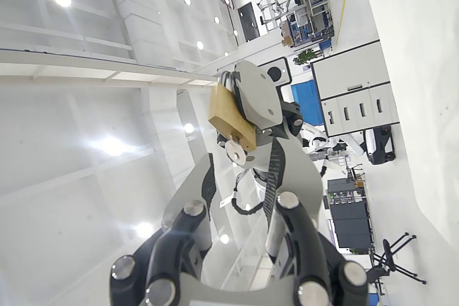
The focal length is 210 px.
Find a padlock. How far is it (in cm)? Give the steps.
Location: (229, 116)
Edge pixels: (216, 129), (240, 113)
Span in the image = sqrt((240 - 216)^2 + (129 - 113)^2) = 29 px
True span ≈ 2.1 cm
Depth = focal length * true span / span in the image = 210 * 2.1 / 29 = 15.2 cm
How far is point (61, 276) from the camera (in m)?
2.54
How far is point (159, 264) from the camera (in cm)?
6.7
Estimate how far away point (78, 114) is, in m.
2.91
